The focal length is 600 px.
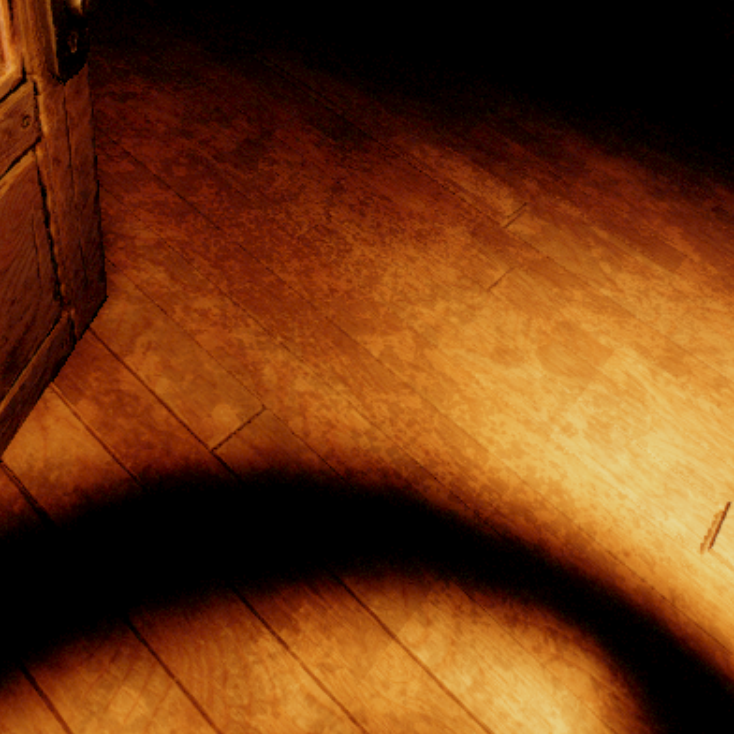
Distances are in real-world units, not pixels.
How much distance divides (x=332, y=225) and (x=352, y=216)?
0.14 metres

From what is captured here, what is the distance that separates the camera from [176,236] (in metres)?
2.44

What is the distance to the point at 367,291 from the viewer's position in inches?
100

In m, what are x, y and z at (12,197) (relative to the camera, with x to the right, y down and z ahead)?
(-0.83, -0.40, 1.32)

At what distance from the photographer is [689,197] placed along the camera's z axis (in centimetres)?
383

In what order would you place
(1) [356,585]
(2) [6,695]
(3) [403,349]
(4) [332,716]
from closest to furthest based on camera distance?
(2) [6,695], (4) [332,716], (1) [356,585], (3) [403,349]

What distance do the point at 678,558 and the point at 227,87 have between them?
3081mm

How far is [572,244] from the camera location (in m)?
3.18

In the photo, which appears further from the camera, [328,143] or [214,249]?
[328,143]

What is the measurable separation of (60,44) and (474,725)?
197 centimetres

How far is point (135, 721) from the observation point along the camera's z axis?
1.43 metres

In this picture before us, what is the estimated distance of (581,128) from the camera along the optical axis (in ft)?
13.3

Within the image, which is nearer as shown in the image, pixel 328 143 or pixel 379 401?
pixel 379 401

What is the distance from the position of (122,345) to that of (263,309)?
55cm

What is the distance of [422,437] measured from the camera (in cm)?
217

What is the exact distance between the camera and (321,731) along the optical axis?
1.54m

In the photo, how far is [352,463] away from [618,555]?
3.08ft

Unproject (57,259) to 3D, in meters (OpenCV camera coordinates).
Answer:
(-0.90, -0.32, 1.66)

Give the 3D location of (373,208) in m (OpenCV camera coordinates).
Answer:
(0.02, -0.78, 2.91)

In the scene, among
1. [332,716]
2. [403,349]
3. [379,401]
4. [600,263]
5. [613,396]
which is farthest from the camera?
[600,263]

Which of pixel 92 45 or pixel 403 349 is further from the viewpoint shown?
pixel 92 45

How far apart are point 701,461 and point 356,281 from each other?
1.53m

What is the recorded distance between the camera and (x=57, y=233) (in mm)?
1606
